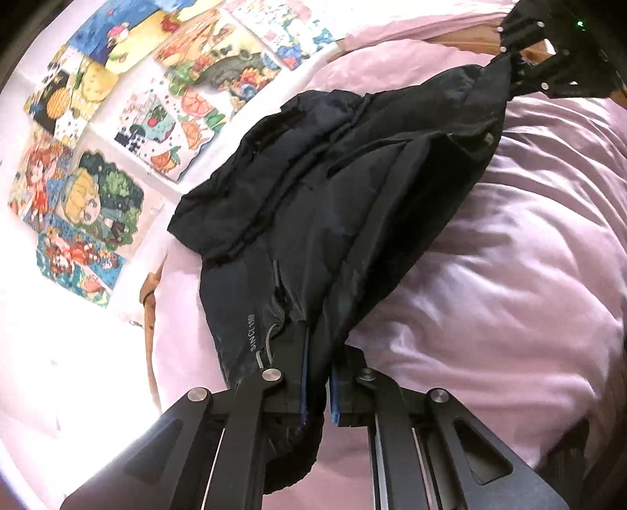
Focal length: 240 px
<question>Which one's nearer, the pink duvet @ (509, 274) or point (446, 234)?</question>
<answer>pink duvet @ (509, 274)</answer>
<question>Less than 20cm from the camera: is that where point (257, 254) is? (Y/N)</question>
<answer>N</answer>
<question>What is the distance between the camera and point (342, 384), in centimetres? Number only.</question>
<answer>7.6</answer>
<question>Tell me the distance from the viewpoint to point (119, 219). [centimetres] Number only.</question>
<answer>55.2</answer>
